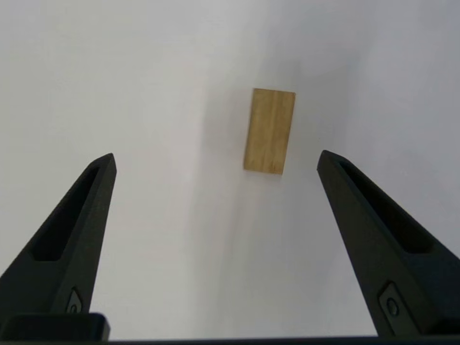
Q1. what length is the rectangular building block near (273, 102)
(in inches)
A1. About 2.3 in, I think.

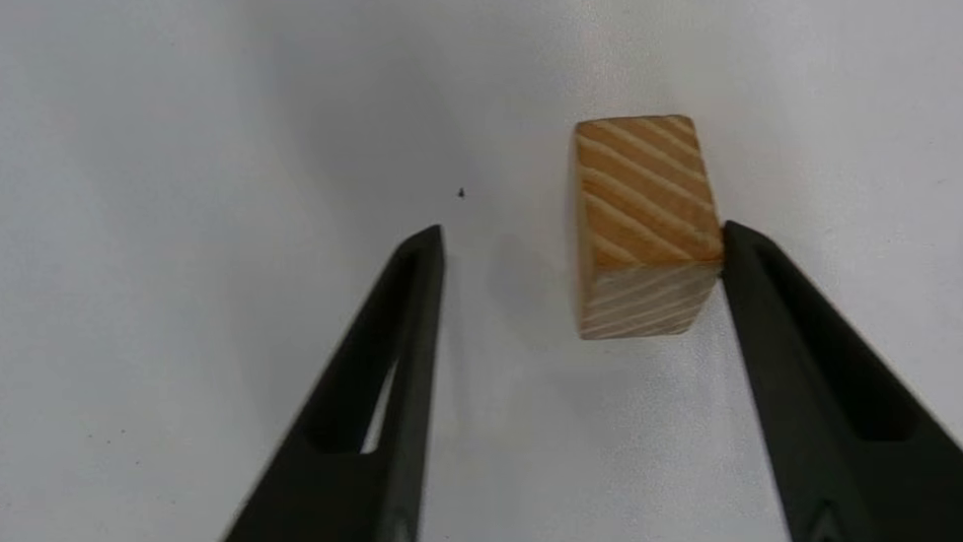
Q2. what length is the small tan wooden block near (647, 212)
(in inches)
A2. About 1.9 in, I think.

